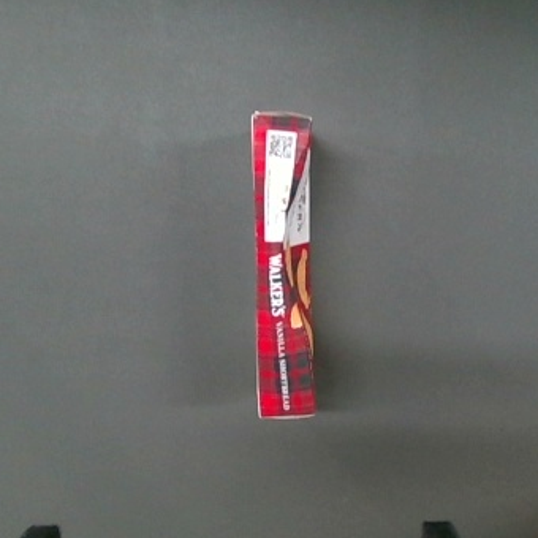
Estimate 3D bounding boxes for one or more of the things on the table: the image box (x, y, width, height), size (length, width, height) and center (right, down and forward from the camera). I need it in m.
red shortbread box: [252, 112, 64, 306]; [0.206, 0.041, 0.113]; [0.011, -0.001, 0.468] m

